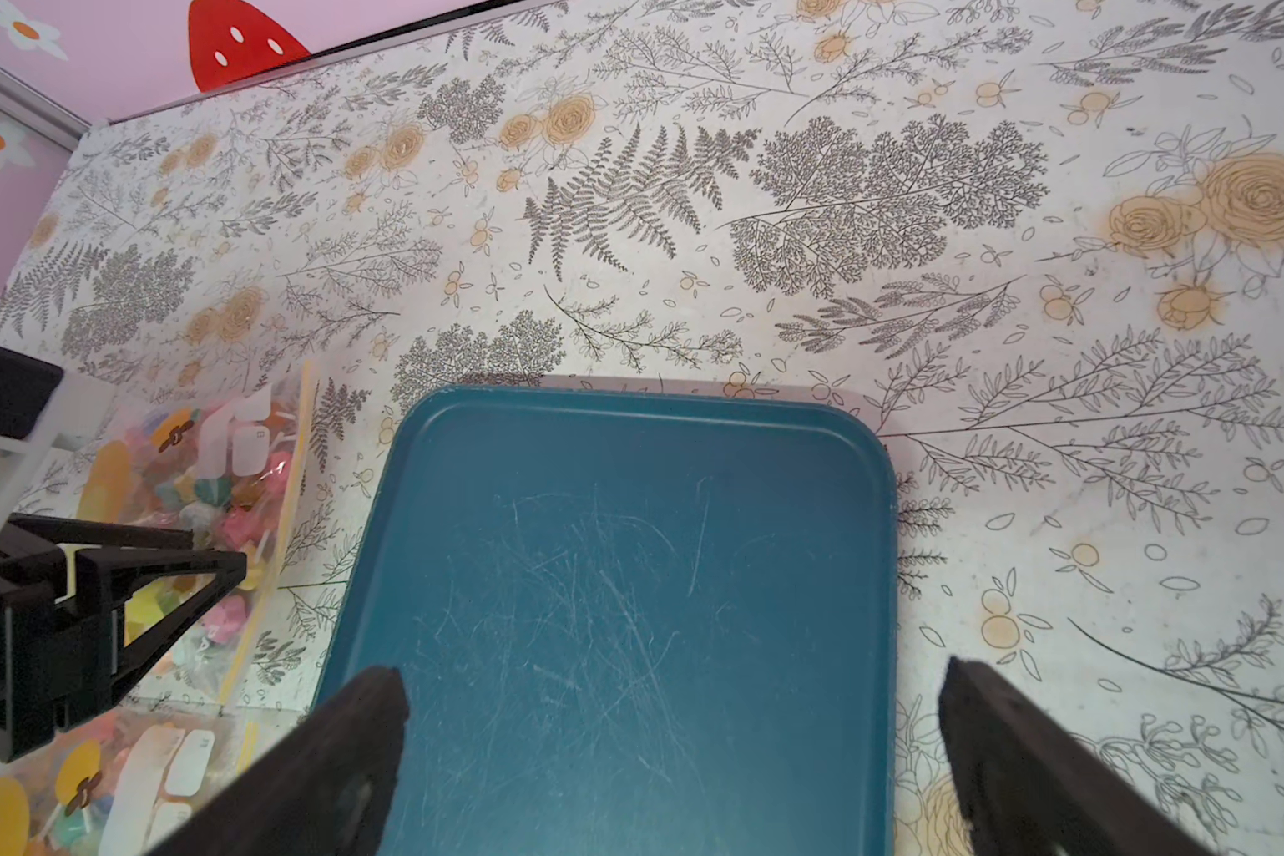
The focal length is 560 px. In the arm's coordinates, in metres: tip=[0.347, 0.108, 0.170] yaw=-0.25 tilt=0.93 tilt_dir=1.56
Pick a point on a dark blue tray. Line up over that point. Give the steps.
Dark blue tray: at (622, 592)
Going straight down, the gripper lands at: (787, 678)
Error right in the image ≈ -0.073 m
Error up in the image ≈ 0.032 m
Image right, in the arm's axes = (cos(yaw), sin(yaw)) = (cos(-0.25), sin(-0.25)) = (0.969, -0.247)
Image up, in the arm's axes = (-sin(yaw), cos(yaw)) = (0.247, 0.969)
Move = error right × image right + error up × image up = -0.073 × (0.969, -0.247) + 0.032 × (0.247, 0.969) = (-0.063, 0.049) m
New position = tip + move = (0.347, 0.108) + (-0.063, 0.049) = (0.284, 0.157) m
Length of the move = √((-0.063)² + 0.049²) = 0.080 m
Lined up to begin with (within 0.02 m)? 0.080 ≥ 0.02, so no
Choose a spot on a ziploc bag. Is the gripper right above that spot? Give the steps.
Ziploc bag: at (199, 463)
Going straight down, the gripper lands at: (787, 678)
Error right in the image ≈ -0.323 m
Error up in the image ≈ 0.099 m
Image right, in the arm's axes = (cos(yaw), sin(yaw)) = (cos(-0.25), sin(-0.25)) = (0.969, -0.247)
Image up, in the arm's axes = (-sin(yaw), cos(yaw)) = (0.247, 0.969)
Move = error right × image right + error up × image up = -0.323 × (0.969, -0.247) + 0.099 × (0.247, 0.969) = (-0.289, 0.176) m
New position = tip + move = (0.347, 0.108) + (-0.289, 0.176) = (0.058, 0.284) m
Length of the move = √((-0.289)² + 0.176²) = 0.338 m
Lined up (within 0.02 m)? 0.338 ≥ 0.02, so no
